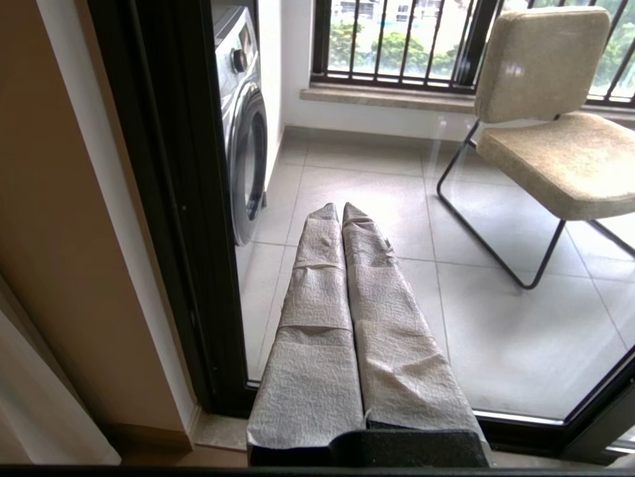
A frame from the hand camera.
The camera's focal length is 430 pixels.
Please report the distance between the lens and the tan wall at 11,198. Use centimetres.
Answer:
Close to 57.9cm.
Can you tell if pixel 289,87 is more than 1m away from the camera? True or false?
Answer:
True
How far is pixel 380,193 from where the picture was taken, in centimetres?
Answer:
Around 198.4cm.
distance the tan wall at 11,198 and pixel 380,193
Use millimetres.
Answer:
I'd say 1582mm.
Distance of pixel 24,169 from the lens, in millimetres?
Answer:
Its depth is about 546mm.
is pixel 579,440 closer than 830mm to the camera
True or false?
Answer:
False
